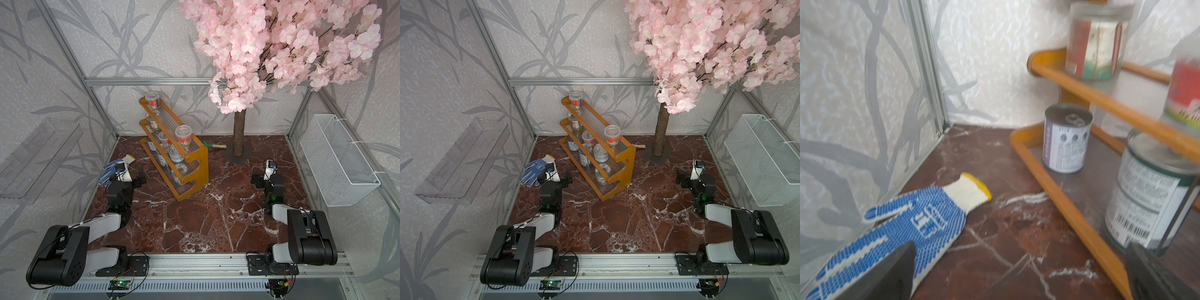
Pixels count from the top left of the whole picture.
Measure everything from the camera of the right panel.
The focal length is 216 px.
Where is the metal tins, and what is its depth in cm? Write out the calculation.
Location: (1067, 138)
Endpoints: (1044, 136), (1088, 139)
Apparent size = √((1088 - 1044)² + (139 - 136)²) = 44 px
Physical size ≈ 6.8 cm
Depth = focal length × physical size / apparent size = 216 × 6.8 / 44 = 33.4 cm
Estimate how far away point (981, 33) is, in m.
0.452
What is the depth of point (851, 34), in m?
0.326
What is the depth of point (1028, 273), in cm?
24.6
